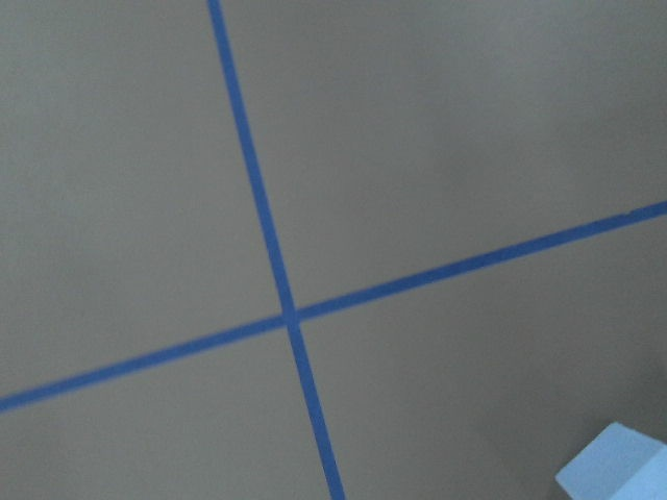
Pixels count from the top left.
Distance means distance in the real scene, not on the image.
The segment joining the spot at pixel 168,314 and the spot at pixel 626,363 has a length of 14 inches.
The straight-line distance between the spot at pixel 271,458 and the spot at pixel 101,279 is 7 inches.
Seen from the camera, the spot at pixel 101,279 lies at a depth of 15 inches.
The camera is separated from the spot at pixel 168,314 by 15 inches.
